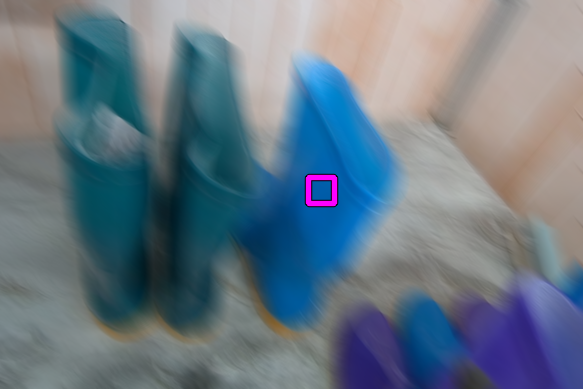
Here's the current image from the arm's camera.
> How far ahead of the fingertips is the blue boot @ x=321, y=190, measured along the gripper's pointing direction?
0.202 m more.
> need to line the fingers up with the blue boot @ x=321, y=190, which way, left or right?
Left.
